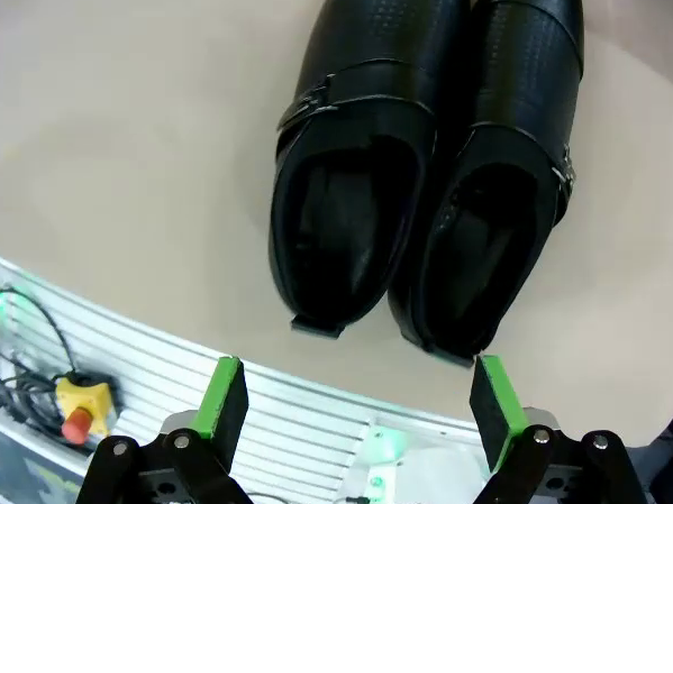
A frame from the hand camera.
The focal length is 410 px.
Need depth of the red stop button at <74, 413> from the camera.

The depth is 44.7 cm.

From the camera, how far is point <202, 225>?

28.8 cm, roughly.

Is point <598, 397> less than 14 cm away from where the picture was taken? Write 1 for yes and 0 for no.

0

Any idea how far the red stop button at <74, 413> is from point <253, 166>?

The distance is about 44.6 cm.

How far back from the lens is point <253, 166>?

Close to 27.3 cm.

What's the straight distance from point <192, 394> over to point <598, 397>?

approx 48.8 cm

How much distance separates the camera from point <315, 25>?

It's roughly 22.8 cm from the lens.

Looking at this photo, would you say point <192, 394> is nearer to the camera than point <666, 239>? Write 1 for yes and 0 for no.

0

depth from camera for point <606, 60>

22.6 cm from the camera.

